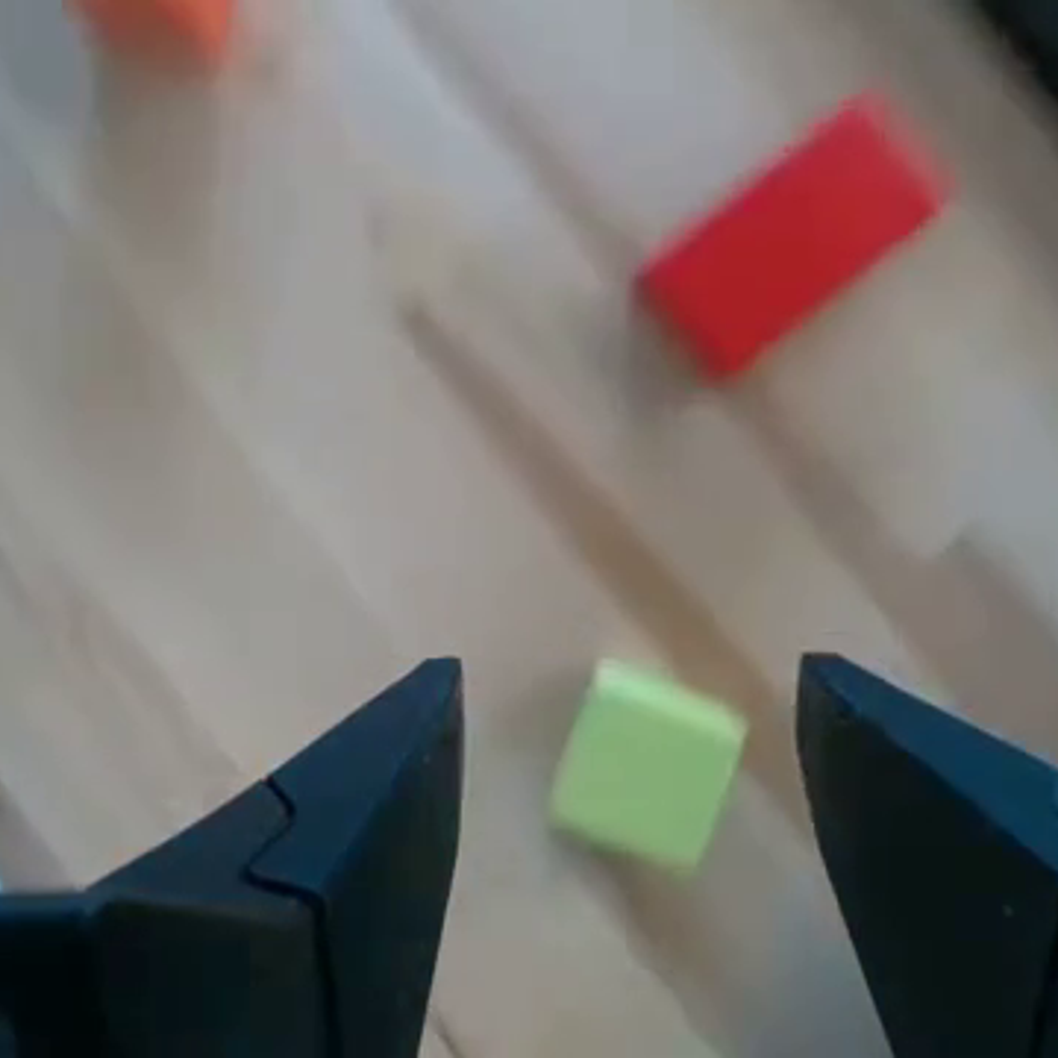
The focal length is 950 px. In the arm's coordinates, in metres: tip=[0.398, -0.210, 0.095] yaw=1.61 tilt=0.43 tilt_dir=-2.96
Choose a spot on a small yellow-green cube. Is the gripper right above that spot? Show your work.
Small yellow-green cube: pixel (648, 762)
Going straight down, the gripper lands at: (626, 646)
Error right in the image ≈ 0.003 m
Error up in the image ≈ -0.021 m
Image right, in the arm's axes = (cos(yaw), sin(yaw)) = (cos(1.61), sin(1.61)) = (-0.039, 0.999)
Image up, in the arm's axes = (-sin(yaw), cos(yaw)) = (-0.999, -0.039)
Move = error right × image right + error up × image up = 0.003 × (-0.039, 0.999) + (-0.021) × (-0.999, -0.039) = (0.021, 0.004) m
Target = tip + move = (0.398, -0.210) + (0.021, 0.004) = (0.419, -0.206) m
Distance to move = √(0.021² + 0.004²) = 0.021 m
Lined up (within 0.02 m)? 0.021 ≥ 0.02, so no
